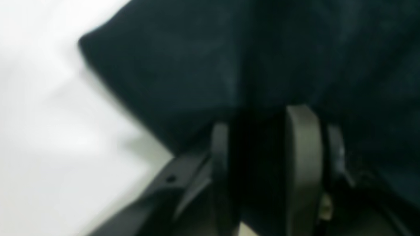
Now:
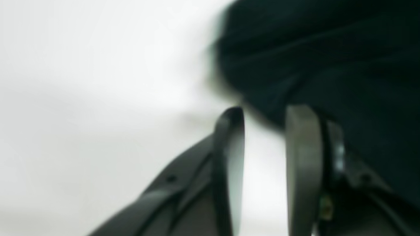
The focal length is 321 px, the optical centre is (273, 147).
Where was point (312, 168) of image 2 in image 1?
moved
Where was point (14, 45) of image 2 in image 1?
out of view
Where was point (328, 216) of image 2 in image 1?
on the gripper
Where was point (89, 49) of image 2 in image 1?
out of view
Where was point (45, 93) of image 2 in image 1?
out of view
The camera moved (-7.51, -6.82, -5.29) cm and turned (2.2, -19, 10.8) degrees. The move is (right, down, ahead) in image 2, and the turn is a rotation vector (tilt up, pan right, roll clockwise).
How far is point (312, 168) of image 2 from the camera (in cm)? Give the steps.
Same point in image 1: it moved, so can't triangulate
Depth by eye ~ 8.8 cm
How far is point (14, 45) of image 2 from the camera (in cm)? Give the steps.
Same point in image 1: out of view, so can't triangulate
Depth by eye ~ 20.0 cm
